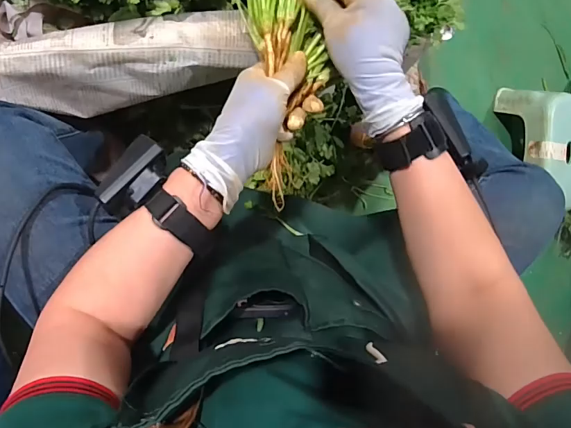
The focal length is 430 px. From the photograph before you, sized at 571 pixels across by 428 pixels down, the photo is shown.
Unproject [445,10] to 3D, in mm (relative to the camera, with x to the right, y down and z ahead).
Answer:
(201, -232, 446)

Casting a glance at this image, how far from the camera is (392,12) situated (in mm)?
325

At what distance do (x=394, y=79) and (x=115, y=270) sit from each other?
10.57 inches

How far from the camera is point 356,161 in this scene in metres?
0.779

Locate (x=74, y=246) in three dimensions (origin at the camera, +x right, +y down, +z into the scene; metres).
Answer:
(-0.180, 0.032, 0.338)

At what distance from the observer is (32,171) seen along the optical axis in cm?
30.9

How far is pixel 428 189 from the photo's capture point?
32.9 centimetres

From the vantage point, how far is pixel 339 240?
1.741 feet

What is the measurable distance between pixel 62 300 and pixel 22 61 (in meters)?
0.268

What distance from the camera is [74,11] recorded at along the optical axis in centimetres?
41.1

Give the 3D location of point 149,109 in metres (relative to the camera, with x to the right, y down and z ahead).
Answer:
(-0.217, -0.165, 0.645)

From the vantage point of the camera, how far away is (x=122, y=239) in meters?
0.319

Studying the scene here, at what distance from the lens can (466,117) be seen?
62.4cm

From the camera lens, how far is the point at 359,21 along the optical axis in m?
0.312
